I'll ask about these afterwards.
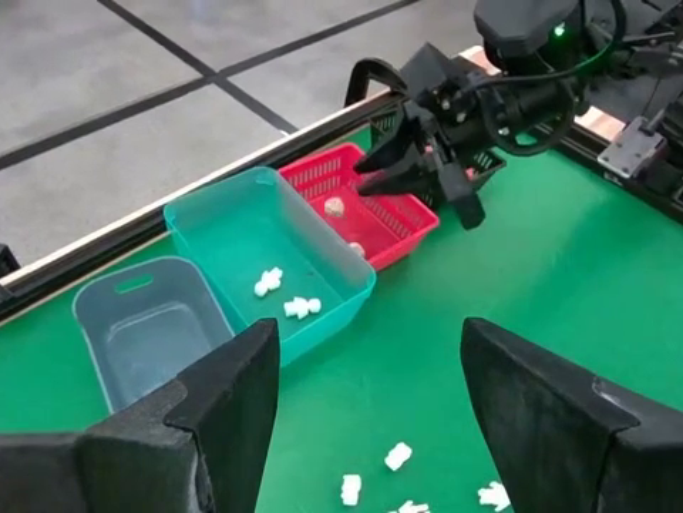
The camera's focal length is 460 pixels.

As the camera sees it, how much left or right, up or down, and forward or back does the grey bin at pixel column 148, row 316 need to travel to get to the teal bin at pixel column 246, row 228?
77 mm right, 86 mm up, 84 mm forward.

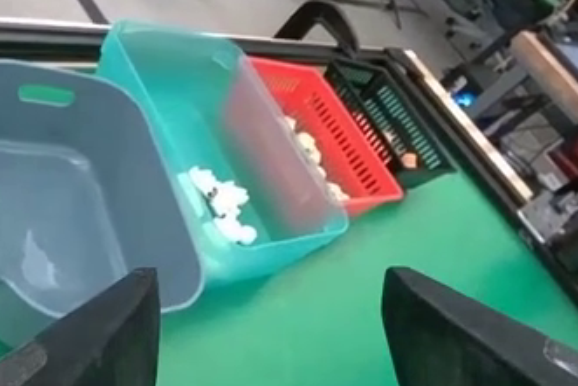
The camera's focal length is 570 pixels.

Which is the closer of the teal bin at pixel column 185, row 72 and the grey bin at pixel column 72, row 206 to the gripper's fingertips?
The grey bin.

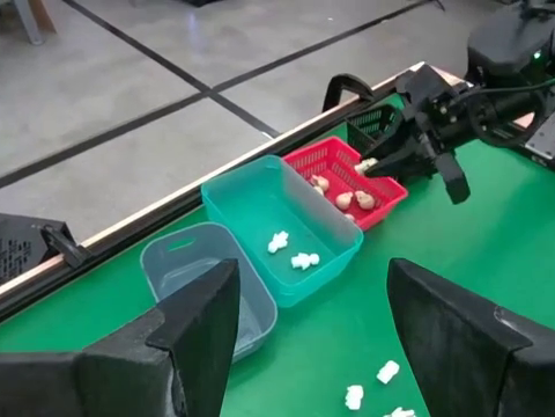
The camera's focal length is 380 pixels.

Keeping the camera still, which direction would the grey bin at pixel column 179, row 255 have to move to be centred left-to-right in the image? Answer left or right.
Right.

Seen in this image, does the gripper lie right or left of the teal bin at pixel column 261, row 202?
Right.

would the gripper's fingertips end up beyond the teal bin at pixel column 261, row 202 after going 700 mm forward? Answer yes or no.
Yes.

